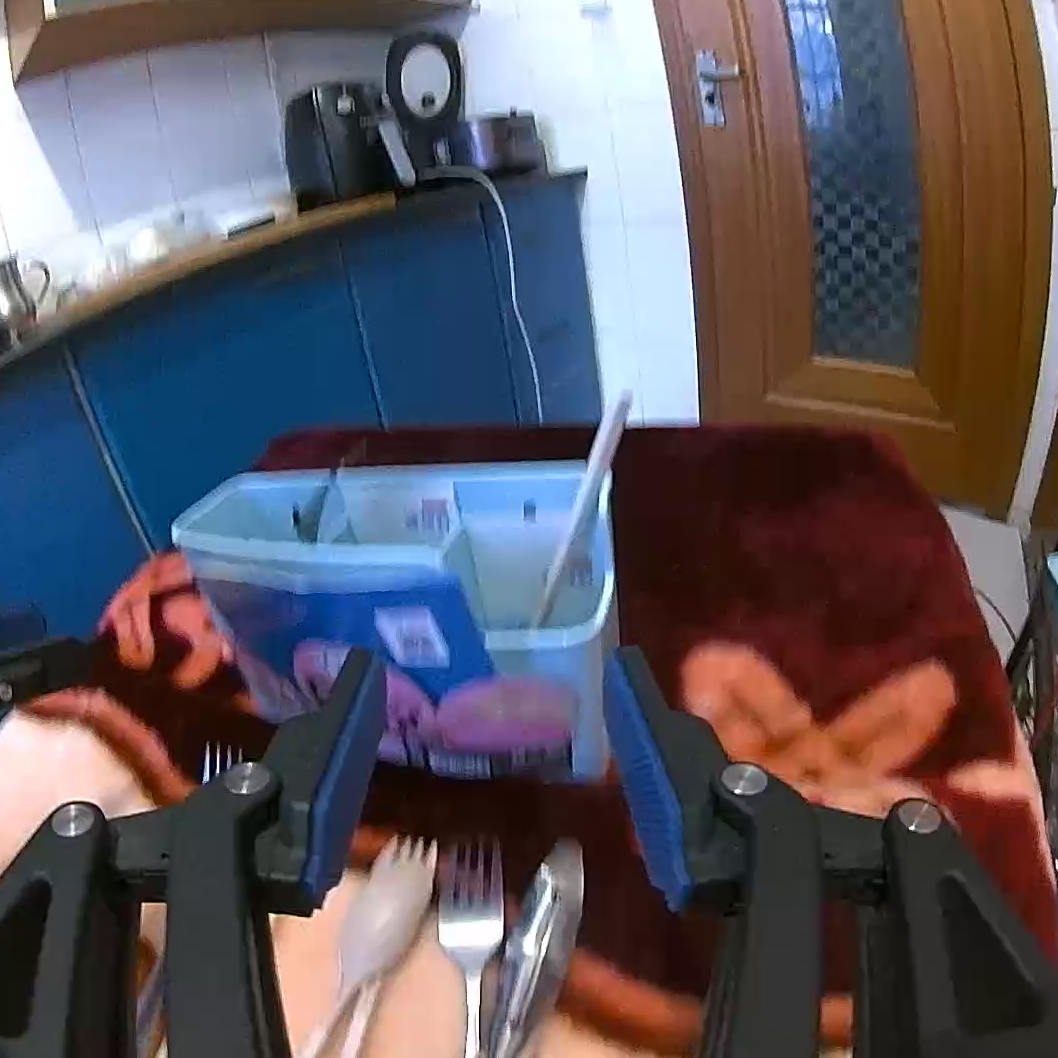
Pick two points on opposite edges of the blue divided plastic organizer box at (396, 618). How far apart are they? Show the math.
Actual span ≈ 13.0 cm
Edge pixels: (391, 468), (401, 763)
Apparent span = √((401 − 391)² + (763 − 468)²) = 295 px
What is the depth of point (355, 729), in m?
0.093
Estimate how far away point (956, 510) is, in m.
1.190
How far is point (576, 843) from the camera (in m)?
0.210
